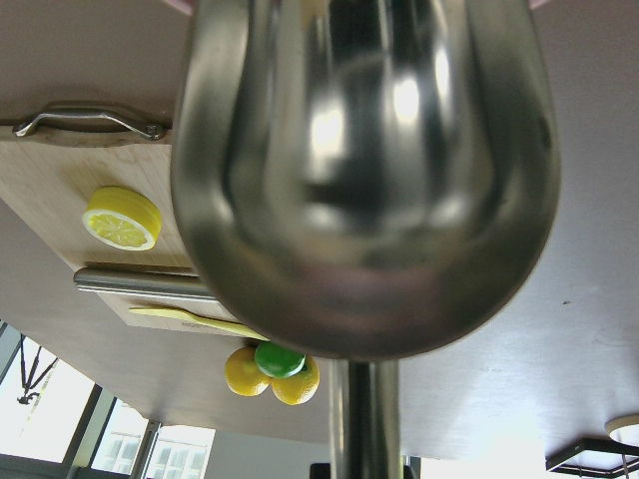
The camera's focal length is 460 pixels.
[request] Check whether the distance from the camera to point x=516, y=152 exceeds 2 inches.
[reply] yes
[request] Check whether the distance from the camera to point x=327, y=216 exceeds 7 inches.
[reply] no
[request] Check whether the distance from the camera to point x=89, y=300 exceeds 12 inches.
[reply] yes
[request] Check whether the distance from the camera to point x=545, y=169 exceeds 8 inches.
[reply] no
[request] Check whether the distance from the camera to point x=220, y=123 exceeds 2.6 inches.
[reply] yes
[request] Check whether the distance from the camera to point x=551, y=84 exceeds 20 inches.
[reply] no
